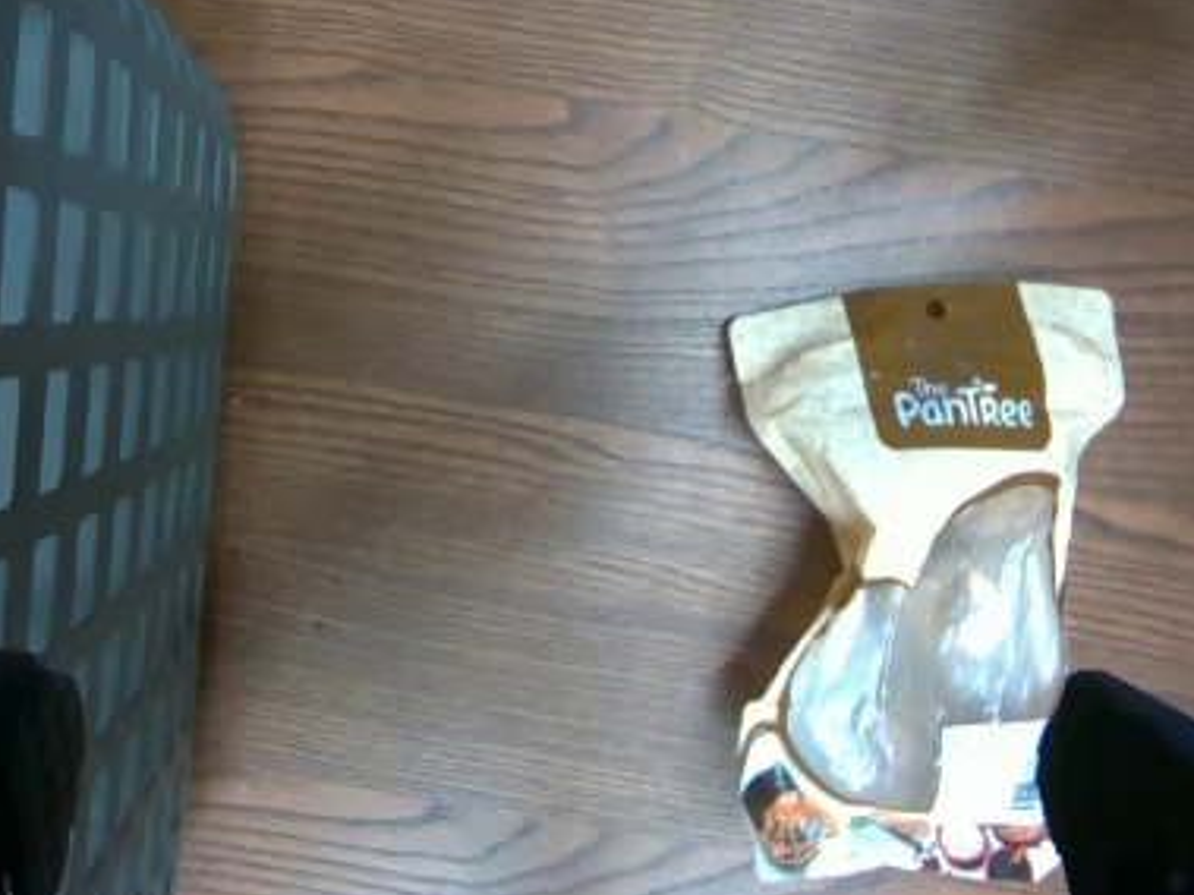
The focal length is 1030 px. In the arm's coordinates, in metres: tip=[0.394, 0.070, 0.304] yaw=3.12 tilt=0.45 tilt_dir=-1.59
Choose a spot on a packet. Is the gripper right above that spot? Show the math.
Packet: pixel (930, 392)
Where the gripper would land: (549, 431)
Error right in the picture ≈ 0.140 m
Error up in the picture ≈ 0.019 m
Picture right, in the arm's axes = (cos(yaw), sin(yaw)) = (cos(3.12), sin(3.12)) = (-1.000, 0.022)
Picture up, in the arm's axes = (-sin(yaw), cos(yaw)) = (-0.022, -1.000)
Move = error right × picture right + error up × picture up = 0.140 × (-1.000, 0.022) + 0.019 × (-0.022, -1.000) = (-0.140, -0.016) m
Goal = tip + move = (0.394, 0.070) + (-0.140, -0.016) = (0.254, 0.054) m
Length of the move = √((-0.140)² + (-0.016)²) = 0.141 m
Lined up (within 0.02 m)? 0.141 ≥ 0.02, so no
